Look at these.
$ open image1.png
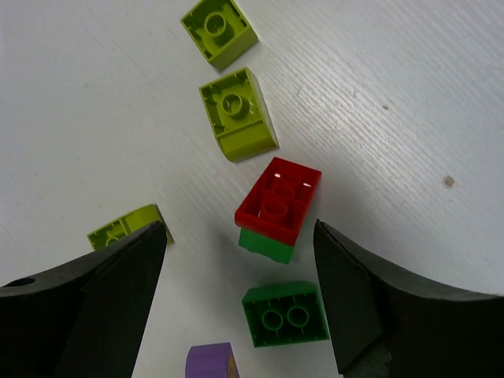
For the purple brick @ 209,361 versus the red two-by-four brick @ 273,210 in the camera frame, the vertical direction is down.
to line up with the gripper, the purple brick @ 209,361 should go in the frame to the right.
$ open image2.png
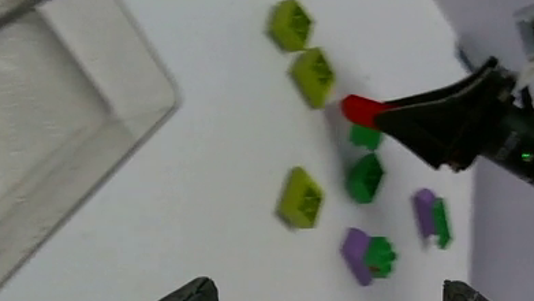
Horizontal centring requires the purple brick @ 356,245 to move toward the left.
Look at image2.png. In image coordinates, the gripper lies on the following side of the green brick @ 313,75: right.
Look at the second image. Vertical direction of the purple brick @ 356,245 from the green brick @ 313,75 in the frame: down
